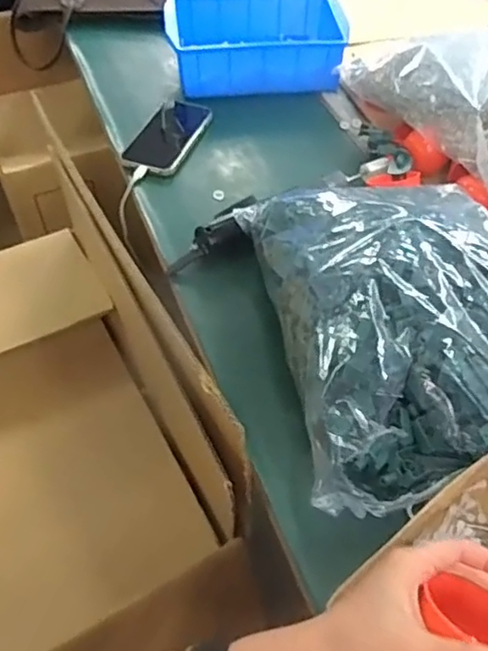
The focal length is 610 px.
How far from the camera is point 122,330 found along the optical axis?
2.418 feet

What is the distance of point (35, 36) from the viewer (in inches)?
41.41

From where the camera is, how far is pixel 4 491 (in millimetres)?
676

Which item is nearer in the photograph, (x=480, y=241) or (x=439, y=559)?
(x=439, y=559)

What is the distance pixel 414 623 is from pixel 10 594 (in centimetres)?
44.7

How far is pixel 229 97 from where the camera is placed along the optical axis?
86.8 cm

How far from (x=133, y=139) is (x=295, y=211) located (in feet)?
0.980

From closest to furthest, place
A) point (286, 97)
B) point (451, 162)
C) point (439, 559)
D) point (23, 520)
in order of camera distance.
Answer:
point (439, 559) → point (23, 520) → point (451, 162) → point (286, 97)

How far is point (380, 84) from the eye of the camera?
745mm

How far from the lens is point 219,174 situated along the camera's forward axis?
778mm

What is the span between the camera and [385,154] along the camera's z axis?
761 mm

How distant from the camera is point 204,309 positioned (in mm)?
647

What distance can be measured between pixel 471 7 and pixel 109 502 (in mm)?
1024

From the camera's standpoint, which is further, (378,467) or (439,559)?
(378,467)

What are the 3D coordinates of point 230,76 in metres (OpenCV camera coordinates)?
(-0.016, -0.344, 0.844)

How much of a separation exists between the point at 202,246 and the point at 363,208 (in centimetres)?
17.9

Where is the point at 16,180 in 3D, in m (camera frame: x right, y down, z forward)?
(-0.331, -0.212, 0.917)

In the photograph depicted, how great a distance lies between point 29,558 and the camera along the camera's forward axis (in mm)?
637

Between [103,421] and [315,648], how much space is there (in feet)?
1.381

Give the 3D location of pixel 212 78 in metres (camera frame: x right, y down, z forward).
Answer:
(-0.042, -0.342, 0.845)

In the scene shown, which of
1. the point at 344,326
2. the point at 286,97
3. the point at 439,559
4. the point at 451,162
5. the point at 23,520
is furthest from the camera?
the point at 286,97

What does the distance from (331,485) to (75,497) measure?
33.6cm

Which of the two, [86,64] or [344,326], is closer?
[344,326]
